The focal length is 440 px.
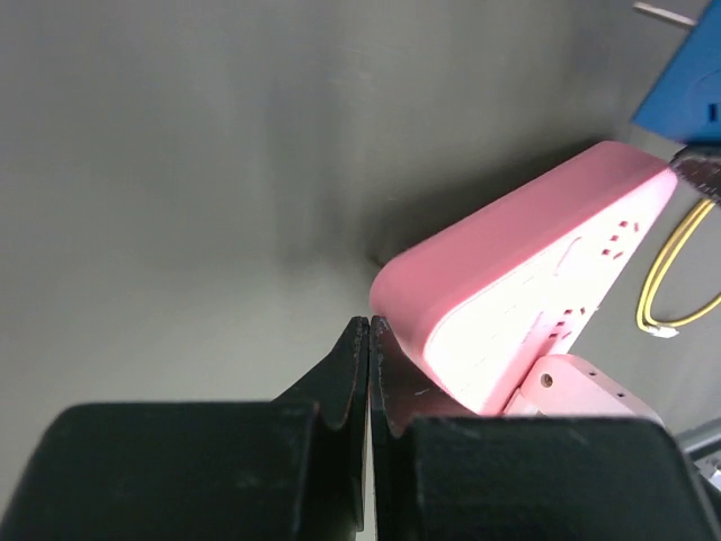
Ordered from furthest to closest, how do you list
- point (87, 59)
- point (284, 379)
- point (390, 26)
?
point (284, 379) → point (390, 26) → point (87, 59)

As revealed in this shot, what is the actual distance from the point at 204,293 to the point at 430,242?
7.9cm

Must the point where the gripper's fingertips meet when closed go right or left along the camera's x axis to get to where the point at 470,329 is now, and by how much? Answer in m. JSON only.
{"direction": "right", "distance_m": 0.032}

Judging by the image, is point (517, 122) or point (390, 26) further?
point (517, 122)

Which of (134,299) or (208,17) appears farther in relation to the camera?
(134,299)

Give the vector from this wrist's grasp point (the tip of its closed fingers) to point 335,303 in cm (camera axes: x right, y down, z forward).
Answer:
(-1.3, -0.6, 2.6)

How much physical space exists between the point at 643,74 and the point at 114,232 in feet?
0.680

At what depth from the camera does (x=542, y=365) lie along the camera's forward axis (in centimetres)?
19.5

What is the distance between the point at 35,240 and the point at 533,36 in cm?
16.8

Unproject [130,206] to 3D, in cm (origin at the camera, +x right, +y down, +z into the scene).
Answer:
(-6.8, -1.9, 12.6)

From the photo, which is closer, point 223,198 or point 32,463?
point 32,463

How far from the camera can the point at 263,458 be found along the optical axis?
0.031 m

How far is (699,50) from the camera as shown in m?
0.106

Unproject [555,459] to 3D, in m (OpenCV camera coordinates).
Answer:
(0.013, 0.013, 0.031)

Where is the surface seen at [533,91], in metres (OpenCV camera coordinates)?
(0.062, -0.066, 0.162)

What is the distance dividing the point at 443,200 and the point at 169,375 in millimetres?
122

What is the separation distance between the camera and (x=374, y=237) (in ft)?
0.546

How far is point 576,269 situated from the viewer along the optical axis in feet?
0.532

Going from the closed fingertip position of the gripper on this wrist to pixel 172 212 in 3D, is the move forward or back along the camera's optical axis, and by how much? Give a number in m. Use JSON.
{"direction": "back", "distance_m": 0.018}

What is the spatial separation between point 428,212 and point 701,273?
0.231 meters

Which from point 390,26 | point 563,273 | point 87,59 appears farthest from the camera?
point 563,273

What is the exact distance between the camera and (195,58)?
114 millimetres

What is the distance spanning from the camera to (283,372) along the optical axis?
0.182 metres

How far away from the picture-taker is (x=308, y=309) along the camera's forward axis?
6.73 inches

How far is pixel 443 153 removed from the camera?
160mm

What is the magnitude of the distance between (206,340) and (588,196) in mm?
145

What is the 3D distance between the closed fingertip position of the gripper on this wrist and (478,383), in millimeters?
54
